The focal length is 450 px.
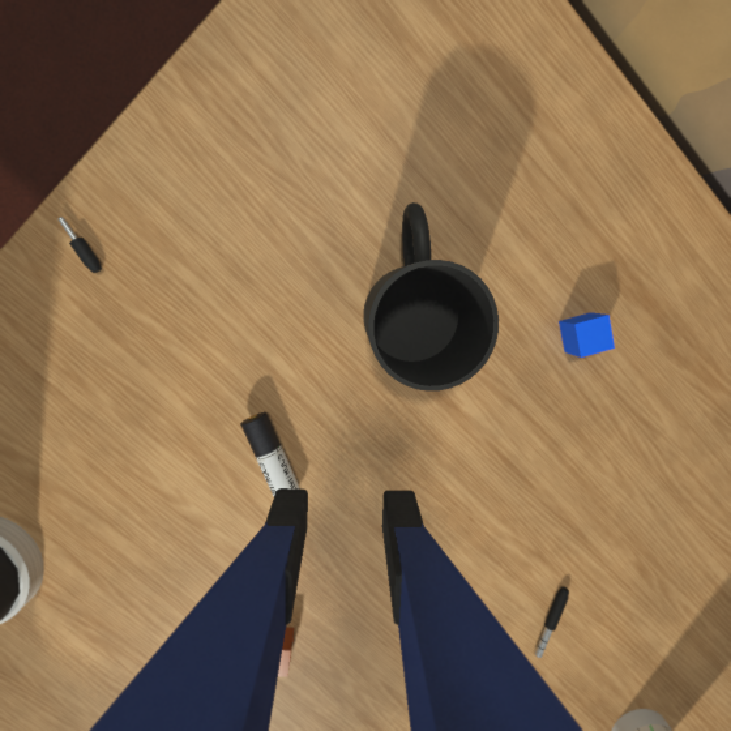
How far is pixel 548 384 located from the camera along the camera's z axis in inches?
13.92

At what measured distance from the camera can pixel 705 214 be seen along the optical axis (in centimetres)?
33.4

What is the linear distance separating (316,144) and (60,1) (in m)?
1.032

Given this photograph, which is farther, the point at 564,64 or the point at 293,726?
the point at 293,726

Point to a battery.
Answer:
[269, 452]

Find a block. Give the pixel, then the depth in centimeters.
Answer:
(586, 334), 32.1 centimeters

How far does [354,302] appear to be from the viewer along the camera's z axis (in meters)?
0.336

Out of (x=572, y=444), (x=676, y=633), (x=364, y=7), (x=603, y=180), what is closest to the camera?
(x=364, y=7)

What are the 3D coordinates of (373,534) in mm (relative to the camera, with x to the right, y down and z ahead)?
(7, 141, 371)

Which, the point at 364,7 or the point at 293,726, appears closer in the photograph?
the point at 364,7

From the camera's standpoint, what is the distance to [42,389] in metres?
0.339

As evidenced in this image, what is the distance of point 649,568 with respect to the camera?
387 mm

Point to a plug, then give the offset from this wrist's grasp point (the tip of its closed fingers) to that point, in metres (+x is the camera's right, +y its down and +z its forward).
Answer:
[81, 248], offset (-0.193, -0.125, 0.180)

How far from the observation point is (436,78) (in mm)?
310

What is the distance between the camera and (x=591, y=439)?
1.192 ft

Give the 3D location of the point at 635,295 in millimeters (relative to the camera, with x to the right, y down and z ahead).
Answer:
(207, -54, 343)

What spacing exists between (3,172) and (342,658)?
117.7cm

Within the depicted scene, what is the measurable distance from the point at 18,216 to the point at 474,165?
1.095m

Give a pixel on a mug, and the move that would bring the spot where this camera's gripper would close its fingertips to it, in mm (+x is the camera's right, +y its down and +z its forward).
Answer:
(430, 315), offset (55, -81, 203)

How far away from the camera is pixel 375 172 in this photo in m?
0.320

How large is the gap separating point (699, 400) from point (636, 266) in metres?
0.123
